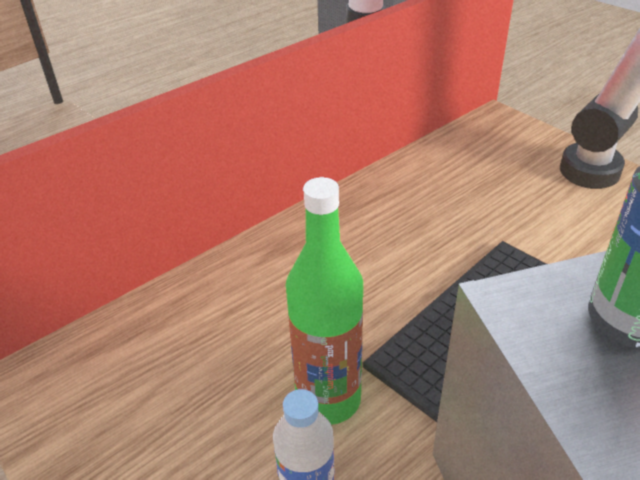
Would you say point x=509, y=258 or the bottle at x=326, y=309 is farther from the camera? point x=509, y=258
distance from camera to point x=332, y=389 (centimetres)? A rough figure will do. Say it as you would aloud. sixty-eight centimetres
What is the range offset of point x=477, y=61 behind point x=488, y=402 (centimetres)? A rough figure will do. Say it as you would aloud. sixty-five centimetres
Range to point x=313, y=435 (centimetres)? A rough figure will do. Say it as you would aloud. fifty-six centimetres
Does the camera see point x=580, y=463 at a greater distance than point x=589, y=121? nope
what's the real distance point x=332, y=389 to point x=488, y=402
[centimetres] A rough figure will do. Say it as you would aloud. twenty-one centimetres
